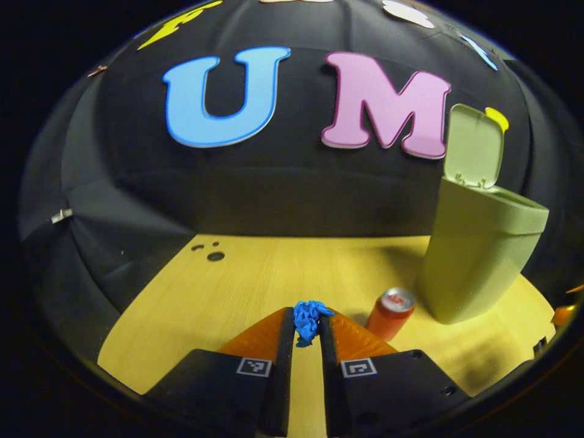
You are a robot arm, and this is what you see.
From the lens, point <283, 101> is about 36.9 centimetres away.
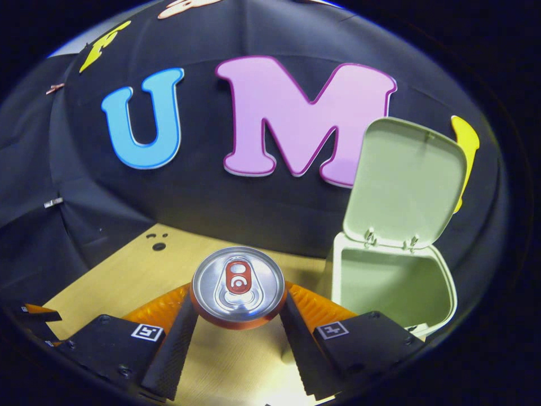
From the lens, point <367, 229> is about 23.2 centimetres away.
